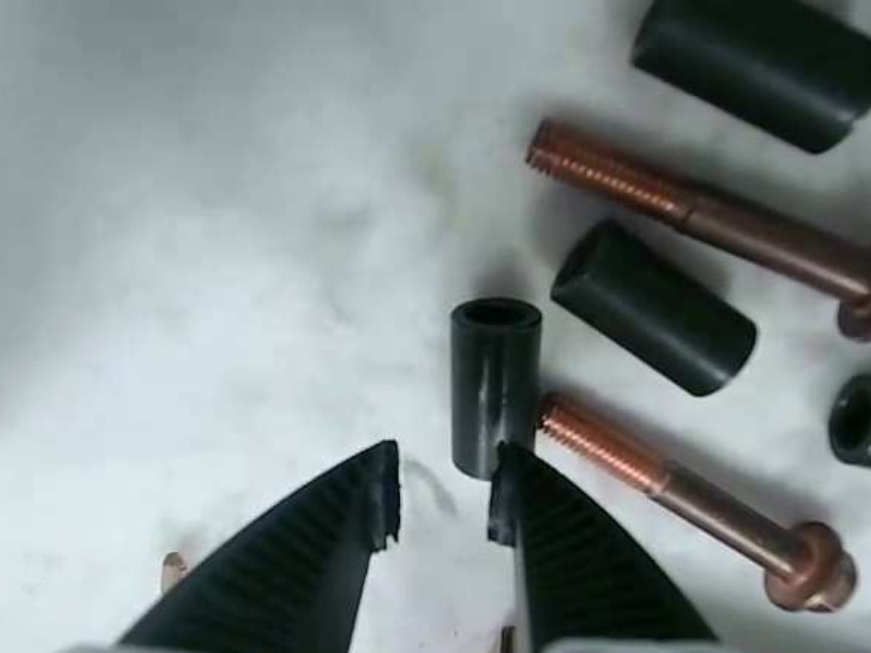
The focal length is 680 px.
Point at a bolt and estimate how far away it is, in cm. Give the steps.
Location: (811, 575)
Edges: (590, 461), (853, 590)
Apparent size = sqrt((853 - 590)^2 + (590 - 461)^2) = 293 px
Real size: about 6.1 cm
Distance = focal length * real size / apparent size = 680 * 6.1 / 293 = 14.2 cm
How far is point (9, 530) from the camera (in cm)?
17.8
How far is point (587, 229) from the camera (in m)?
0.130
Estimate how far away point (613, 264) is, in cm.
11.8
